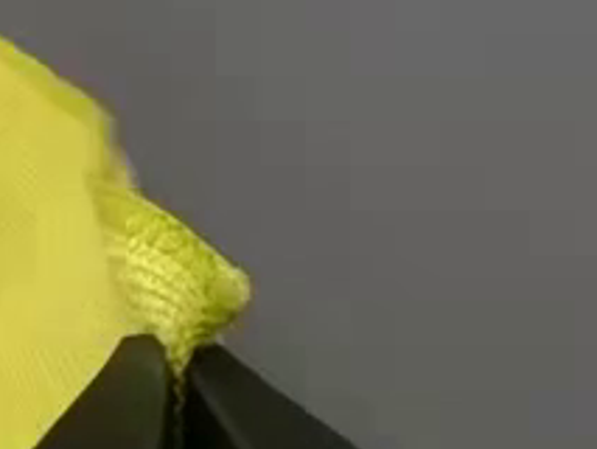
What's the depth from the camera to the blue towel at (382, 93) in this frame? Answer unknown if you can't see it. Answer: unknown
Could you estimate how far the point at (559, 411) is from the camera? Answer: 25.5 cm.
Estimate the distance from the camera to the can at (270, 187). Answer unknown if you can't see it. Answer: unknown
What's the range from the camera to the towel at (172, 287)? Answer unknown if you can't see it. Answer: 11.7 cm.
